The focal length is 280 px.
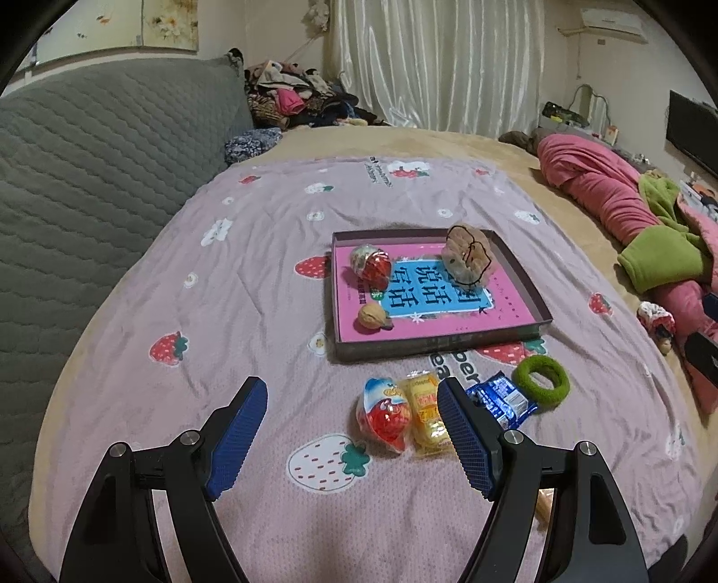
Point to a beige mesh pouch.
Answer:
(468,260)

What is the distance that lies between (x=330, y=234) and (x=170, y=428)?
1.337 ft

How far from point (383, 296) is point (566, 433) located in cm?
31.0

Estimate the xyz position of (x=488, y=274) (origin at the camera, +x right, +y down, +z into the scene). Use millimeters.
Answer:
(205, -51, 388)

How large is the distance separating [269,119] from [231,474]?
1.771 metres

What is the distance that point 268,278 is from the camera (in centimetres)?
42.0

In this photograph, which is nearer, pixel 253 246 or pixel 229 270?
pixel 229 270

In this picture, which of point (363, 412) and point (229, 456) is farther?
point (363, 412)

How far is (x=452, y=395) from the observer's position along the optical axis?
101 millimetres

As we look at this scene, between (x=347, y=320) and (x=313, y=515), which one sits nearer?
(x=313, y=515)

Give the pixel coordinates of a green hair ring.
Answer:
(540, 381)

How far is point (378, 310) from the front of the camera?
346 millimetres

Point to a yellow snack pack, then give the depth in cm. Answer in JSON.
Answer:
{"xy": [426, 415], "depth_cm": 24.4}

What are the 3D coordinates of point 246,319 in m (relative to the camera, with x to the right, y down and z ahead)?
(-0.149, 0.016, 0.361)

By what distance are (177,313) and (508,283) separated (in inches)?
20.71

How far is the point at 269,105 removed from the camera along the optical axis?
1297 mm

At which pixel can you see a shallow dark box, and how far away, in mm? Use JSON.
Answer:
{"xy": [529, 294], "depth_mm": 376}

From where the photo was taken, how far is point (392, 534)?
0.593 feet

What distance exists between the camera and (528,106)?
1.948 m

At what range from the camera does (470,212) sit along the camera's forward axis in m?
0.551

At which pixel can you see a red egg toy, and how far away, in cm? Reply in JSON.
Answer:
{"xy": [369, 265], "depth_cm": 38.2}

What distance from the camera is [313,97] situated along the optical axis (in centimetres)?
142.4

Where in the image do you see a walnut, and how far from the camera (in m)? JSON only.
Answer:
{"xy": [371, 317], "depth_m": 0.341}
